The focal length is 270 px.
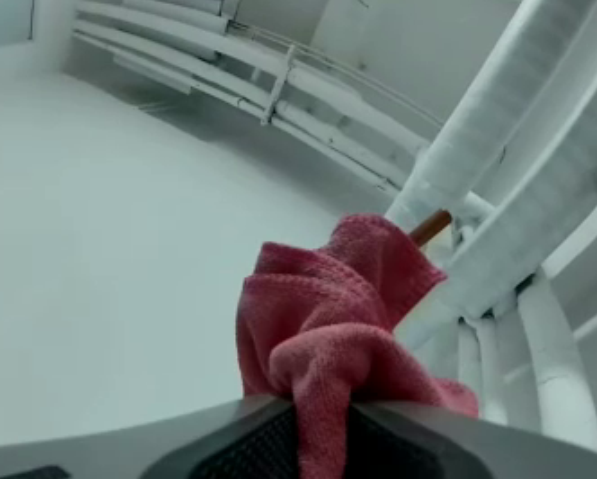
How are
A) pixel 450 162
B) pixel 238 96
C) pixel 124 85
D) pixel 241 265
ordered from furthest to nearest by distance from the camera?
pixel 124 85, pixel 238 96, pixel 241 265, pixel 450 162

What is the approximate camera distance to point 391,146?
1208mm

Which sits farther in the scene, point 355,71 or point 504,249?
point 355,71

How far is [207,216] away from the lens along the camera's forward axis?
949mm

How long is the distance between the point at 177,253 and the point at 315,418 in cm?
79.8

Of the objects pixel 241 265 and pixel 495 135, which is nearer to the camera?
pixel 495 135

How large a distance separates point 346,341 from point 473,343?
23.23 inches

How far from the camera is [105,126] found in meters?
1.119

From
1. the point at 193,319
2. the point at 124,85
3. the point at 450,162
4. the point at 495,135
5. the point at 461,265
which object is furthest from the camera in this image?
the point at 124,85

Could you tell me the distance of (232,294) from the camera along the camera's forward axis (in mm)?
761

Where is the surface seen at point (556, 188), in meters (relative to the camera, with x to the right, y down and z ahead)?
(0.438, -0.099, 0.346)

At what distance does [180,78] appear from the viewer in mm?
1280

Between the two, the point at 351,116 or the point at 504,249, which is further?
the point at 351,116

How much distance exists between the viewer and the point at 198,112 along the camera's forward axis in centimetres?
153.9

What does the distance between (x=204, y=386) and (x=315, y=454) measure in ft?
1.900

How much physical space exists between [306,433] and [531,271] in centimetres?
54.6

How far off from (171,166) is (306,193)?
61.5 cm

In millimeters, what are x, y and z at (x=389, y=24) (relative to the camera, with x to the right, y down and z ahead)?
(445, -1140, 1181)

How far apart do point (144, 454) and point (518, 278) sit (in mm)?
594

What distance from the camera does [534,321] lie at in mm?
364

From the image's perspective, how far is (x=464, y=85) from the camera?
3.796 ft

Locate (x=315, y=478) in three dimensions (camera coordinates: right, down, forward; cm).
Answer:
(0.4, 8.3, 7.4)

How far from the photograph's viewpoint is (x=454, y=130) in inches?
16.16
